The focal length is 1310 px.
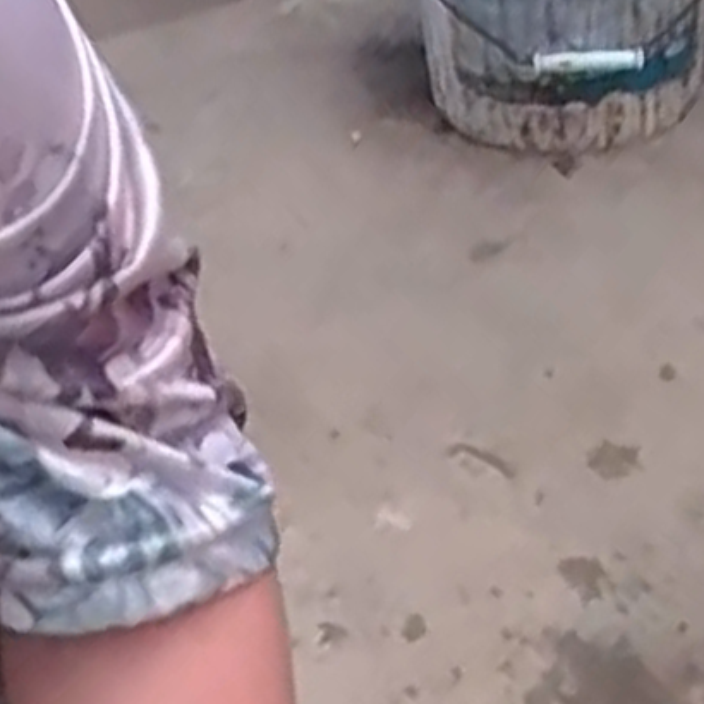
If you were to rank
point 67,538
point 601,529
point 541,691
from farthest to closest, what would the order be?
point 601,529 → point 541,691 → point 67,538

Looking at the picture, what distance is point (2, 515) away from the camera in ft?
0.954

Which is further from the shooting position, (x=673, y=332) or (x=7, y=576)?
(x=673, y=332)

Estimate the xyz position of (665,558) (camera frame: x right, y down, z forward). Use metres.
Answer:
(0.161, 0.106, 0.663)

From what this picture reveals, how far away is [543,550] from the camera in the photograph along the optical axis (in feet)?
2.219

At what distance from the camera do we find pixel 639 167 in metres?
0.953

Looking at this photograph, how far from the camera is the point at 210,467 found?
1.042 feet

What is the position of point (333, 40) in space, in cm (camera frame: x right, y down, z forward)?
(-1.6, -27.9, 116.6)

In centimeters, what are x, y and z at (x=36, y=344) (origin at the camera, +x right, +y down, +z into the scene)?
(-6.7, -0.2, 28.3)

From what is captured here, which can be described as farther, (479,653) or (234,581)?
(479,653)

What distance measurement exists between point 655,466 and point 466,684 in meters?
0.172

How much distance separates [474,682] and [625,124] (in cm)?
48.2

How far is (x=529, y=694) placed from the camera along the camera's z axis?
0.613 meters

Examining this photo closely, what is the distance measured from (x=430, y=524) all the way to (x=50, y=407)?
43.1cm

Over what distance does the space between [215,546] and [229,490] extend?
0.014 m

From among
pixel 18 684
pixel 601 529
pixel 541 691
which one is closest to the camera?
pixel 18 684

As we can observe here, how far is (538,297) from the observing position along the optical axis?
0.848 m

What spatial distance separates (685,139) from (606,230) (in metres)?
0.126

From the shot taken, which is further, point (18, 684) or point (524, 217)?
point (524, 217)

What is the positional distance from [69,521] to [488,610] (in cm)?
39.4

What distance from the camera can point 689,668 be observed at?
2.015 ft

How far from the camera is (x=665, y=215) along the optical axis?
36.34 inches

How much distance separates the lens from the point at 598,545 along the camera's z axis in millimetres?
673
